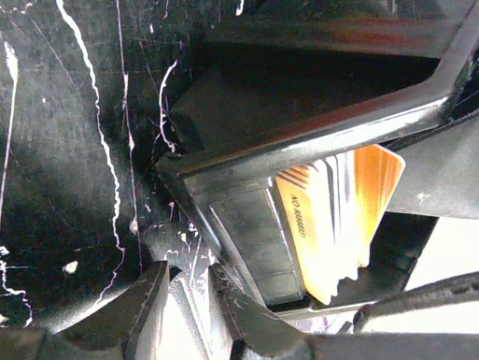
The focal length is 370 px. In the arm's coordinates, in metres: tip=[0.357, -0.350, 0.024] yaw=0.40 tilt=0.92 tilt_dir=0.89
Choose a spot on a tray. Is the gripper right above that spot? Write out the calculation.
Tray: at (302, 135)
Going straight down, the gripper lands at: (168, 260)
Error right in the picture ≈ -0.005 m, after correcting for the viewing angle (in raw pixels, the point is right of the landing spot)
Error up in the picture ≈ 0.064 m
Picture right, in the arm's axes = (cos(yaw), sin(yaw)) = (cos(0.40), sin(0.40)) = (0.921, 0.389)
Picture up, in the arm's axes = (-sin(yaw), cos(yaw)) = (-0.389, 0.921)
Move = error right * picture right + error up * picture up = -0.005 * (0.921, 0.389) + 0.064 * (-0.389, 0.921) = (-0.030, 0.057) m
New position = tip + move = (0.357, -0.350) + (-0.030, 0.057) = (0.327, -0.293) m
Distance to move = sqrt((-0.030)^2 + 0.057^2) = 0.064 m
Lined up (within 0.02 m)? 0.064 >= 0.02, so no
